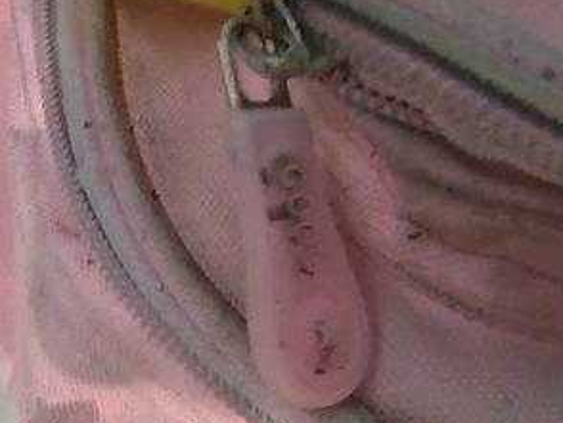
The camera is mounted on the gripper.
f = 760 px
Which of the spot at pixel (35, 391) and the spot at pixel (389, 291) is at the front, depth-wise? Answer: In this photo, of the spot at pixel (35, 391) and the spot at pixel (389, 291), the one closer to the camera is the spot at pixel (389, 291).
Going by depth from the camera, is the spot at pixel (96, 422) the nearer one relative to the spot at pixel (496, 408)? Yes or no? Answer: No.
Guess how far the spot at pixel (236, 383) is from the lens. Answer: Seen from the camera, the spot at pixel (236, 383) lies at a depth of 89 mm.
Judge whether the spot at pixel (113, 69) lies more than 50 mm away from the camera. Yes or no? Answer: Yes.
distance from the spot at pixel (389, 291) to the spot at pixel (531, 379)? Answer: Going straight from the spot at pixel (389, 291) to the spot at pixel (531, 379) covers 18 mm.
